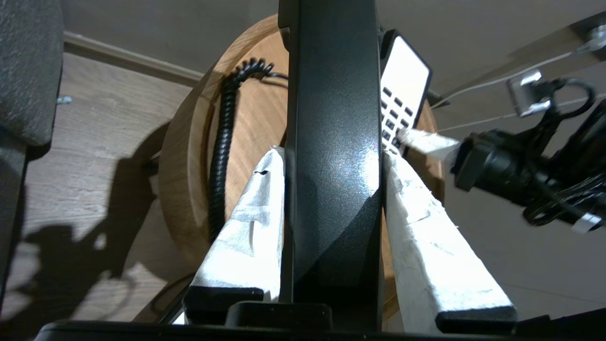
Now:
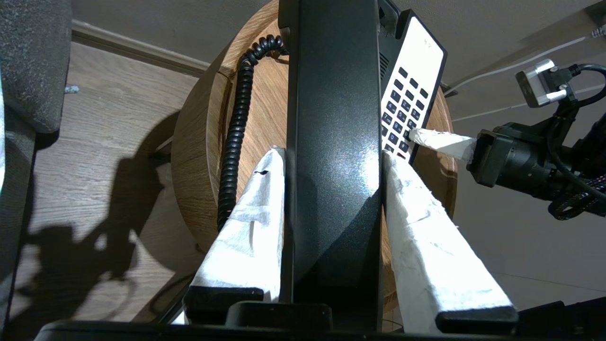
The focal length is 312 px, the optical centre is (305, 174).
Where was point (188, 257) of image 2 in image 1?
[179, 267]
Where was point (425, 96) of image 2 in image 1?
[410, 114]
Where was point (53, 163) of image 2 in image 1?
[44, 174]
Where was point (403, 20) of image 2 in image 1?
[387, 40]
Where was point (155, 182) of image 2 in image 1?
[147, 192]
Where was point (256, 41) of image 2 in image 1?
[239, 65]
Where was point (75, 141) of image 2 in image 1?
[67, 151]
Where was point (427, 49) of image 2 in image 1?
[412, 68]
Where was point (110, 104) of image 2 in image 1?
[103, 115]
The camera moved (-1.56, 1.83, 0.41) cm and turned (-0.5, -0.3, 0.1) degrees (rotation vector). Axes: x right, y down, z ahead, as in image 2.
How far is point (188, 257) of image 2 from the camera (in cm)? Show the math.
Match in image 1: (179, 267)
Lens distortion: small
With the camera's turn undone = (179, 267) rotated by (0.5, 0.3, -0.1) degrees = (181, 264)
Shift in x = 181 - 188 = -7 px, too small to triangulate
Depth by eye ≈ 80.3 cm
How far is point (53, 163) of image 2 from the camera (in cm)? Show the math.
Match in image 1: (44, 174)
Lens distortion: small
With the camera's turn undone = (44, 174) rotated by (0.5, 0.3, -0.1) degrees = (47, 172)
Shift in y = 172 - 163 = 9 px, too small to triangulate
Depth by eye ≈ 65.2 cm
